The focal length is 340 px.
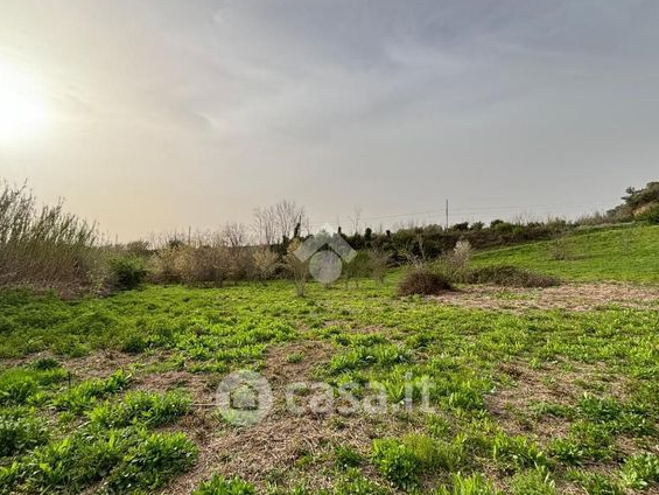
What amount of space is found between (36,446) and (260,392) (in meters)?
2.02

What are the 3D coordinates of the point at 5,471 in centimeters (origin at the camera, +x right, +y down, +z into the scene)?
(-235, 163, 243)

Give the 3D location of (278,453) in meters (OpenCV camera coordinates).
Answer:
(-0.42, 1.68, 2.75)

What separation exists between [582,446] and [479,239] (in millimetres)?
31306

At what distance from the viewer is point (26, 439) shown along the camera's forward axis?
2.88 m

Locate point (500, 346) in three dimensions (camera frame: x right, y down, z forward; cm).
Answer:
(271, 157, 544)

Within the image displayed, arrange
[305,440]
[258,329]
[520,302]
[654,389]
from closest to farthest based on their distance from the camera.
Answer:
[305,440] < [654,389] < [258,329] < [520,302]

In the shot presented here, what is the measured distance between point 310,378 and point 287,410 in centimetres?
88

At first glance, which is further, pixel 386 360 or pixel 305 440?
pixel 386 360

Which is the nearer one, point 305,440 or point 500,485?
point 500,485

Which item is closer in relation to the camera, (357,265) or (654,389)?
(654,389)

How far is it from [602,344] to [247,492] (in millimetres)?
5719

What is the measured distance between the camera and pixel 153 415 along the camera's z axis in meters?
3.32

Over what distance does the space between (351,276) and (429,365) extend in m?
14.4

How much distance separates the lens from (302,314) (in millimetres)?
9218

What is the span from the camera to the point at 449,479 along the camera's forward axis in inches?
94.2

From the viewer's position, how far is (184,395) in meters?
3.88

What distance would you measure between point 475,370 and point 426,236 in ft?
92.4

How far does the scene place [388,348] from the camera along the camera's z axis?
520 cm

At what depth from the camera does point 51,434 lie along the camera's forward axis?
3.00 meters

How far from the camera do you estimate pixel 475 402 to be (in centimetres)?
349

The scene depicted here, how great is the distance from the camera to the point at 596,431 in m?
2.88

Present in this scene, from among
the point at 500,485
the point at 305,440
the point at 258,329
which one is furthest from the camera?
the point at 258,329
